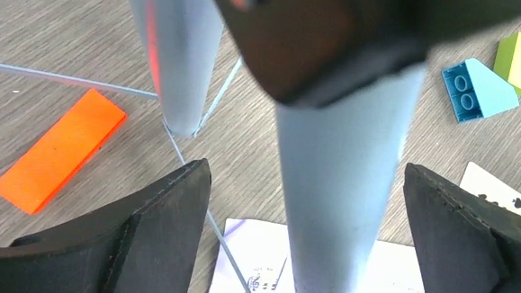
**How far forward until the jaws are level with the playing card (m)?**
~0.088 meters

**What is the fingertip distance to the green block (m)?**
~0.266 meters

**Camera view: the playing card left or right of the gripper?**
right

